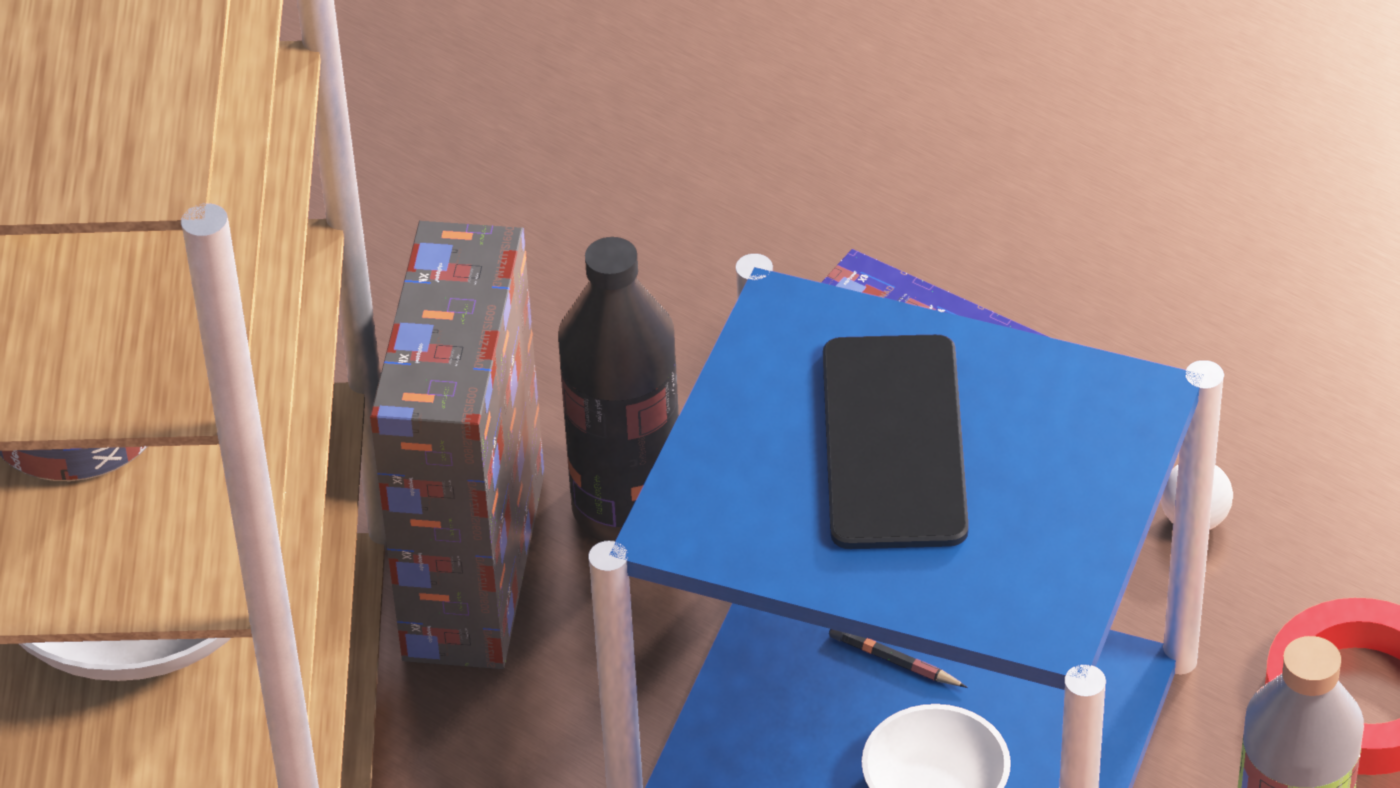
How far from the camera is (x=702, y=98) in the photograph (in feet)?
8.882

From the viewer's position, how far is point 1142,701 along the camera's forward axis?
2.329 meters

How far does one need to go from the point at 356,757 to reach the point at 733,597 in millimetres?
328

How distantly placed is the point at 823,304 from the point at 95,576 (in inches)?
19.72

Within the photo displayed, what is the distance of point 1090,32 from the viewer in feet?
8.992

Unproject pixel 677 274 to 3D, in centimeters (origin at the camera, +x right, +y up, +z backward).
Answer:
(-1.4, 7.6, -259.4)

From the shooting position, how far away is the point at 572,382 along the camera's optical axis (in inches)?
92.67

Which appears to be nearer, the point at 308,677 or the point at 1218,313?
the point at 308,677

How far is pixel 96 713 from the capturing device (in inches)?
79.31

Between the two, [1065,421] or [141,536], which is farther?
[1065,421]

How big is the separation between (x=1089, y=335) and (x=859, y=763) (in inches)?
14.88

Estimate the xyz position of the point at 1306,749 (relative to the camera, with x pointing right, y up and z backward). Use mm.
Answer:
(321, -188, -2152)

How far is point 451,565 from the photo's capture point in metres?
2.311

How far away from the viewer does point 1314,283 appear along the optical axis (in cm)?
257.2

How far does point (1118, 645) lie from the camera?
7.735ft

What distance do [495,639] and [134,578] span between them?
0.481 m
